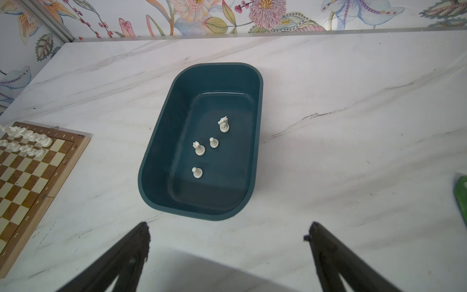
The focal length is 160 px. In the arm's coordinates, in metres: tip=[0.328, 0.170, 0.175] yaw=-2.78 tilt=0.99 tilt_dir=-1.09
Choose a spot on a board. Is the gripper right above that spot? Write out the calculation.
Board: at (34, 190)
Going straight down, the gripper lands at: (245, 233)
Offset right in the image ≈ -0.386 m
Offset up in the image ≈ 0.068 m
Image right, in the arm's axes = (cos(yaw), sin(yaw)) = (cos(-2.78), sin(-2.78)) = (-0.935, -0.354)
Image up, in the arm's axes = (-sin(yaw), cos(yaw)) = (0.354, -0.935)
Move = offset right * image right + offset up * image up = -0.386 * (-0.935, -0.354) + 0.068 * (0.354, -0.935) = (0.385, 0.073) m
Goal = tip + move = (0.328, 0.170) + (0.385, 0.073) = (0.713, 0.243) m
Distance to move = sqrt(0.385^2 + 0.073^2) = 0.392 m
Lined up (within 0.02 m)? 0.392 >= 0.02, so no
